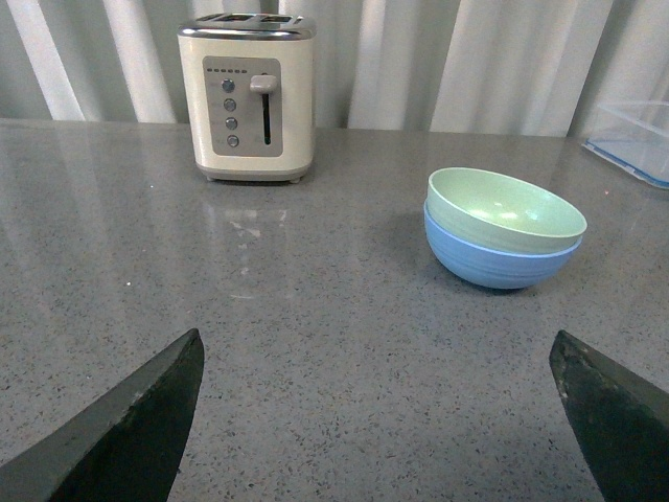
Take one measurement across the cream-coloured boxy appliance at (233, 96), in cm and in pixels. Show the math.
Real size: about 14.4 cm
Opposite edges: (188, 96), (313, 98)
Size in pixels = sqrt((313 - 188)^2 + (98 - 96)^2) = 125 px
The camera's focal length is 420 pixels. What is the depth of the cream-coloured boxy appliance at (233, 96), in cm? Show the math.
Depth = focal length * real size / size in pixels = 420 * 14.4 / 125 = 48.4 cm
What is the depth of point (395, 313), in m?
0.337
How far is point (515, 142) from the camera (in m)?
0.752
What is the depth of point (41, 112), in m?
0.768
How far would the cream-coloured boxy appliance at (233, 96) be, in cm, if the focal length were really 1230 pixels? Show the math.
Depth = focal length * real size / size in pixels = 1230 * 14.4 / 125 = 141.7 cm
